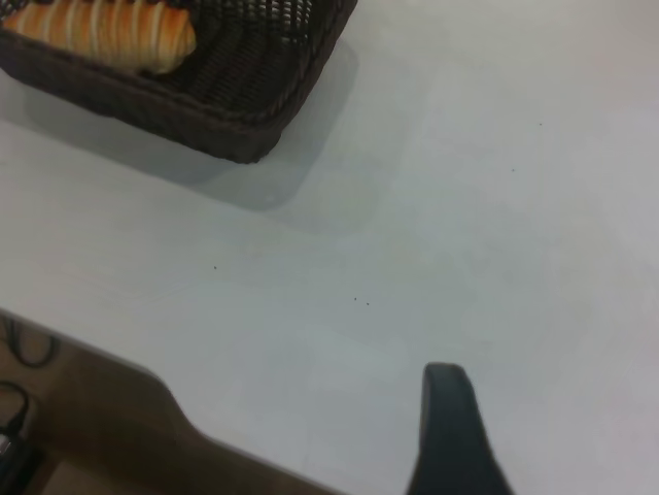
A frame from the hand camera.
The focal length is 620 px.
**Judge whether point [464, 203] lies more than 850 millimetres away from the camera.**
No.

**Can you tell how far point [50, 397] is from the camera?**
1291 millimetres.

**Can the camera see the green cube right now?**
No.

